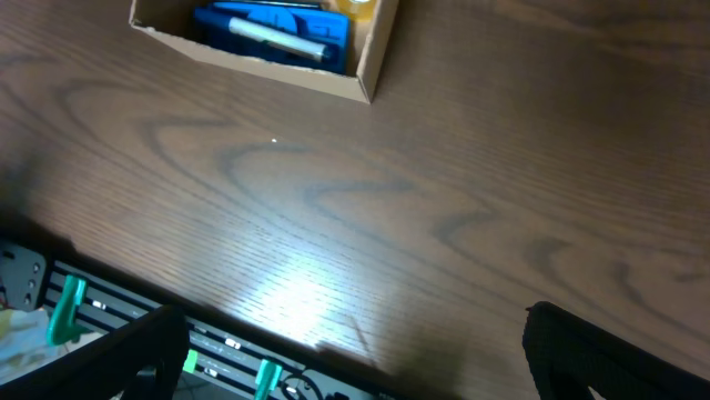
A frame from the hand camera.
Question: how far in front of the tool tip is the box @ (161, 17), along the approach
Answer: 269 mm.

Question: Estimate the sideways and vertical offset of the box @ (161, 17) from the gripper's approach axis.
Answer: Left by 165 mm, up by 85 mm.

